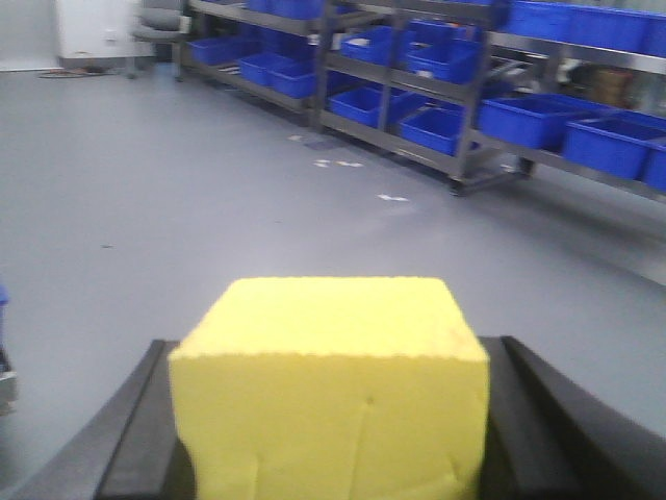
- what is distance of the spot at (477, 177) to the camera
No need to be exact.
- 120 in
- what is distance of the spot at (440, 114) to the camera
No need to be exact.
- 136 in
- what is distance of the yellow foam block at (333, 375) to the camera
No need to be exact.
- 3 in
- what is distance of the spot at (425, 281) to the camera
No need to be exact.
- 4 in
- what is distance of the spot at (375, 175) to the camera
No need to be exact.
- 120 in
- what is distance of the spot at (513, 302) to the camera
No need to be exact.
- 74 in
